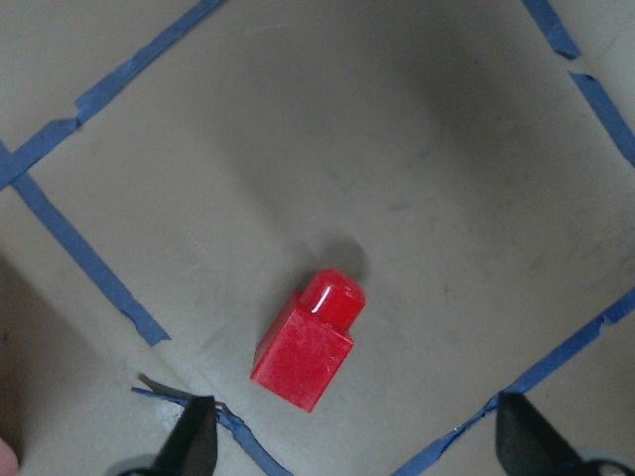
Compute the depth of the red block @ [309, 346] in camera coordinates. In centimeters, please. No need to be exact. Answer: 20 centimeters
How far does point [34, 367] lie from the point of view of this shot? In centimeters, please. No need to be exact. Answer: 22 centimeters
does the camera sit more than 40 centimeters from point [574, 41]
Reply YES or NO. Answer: NO
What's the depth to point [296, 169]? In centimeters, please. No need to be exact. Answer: 22 centimeters
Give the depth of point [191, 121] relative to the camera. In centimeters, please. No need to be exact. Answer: 21 centimeters
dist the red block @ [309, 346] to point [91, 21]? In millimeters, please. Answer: 171 millimeters
